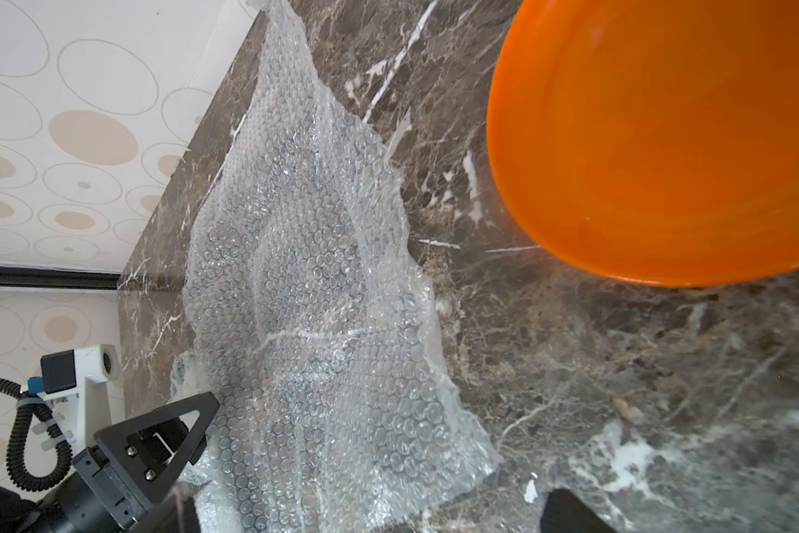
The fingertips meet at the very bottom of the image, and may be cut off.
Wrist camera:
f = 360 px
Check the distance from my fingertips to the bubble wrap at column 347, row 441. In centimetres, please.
18.8 cm
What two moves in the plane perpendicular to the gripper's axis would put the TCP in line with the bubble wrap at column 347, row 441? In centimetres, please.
left: 1.8 cm, then down: 12.2 cm
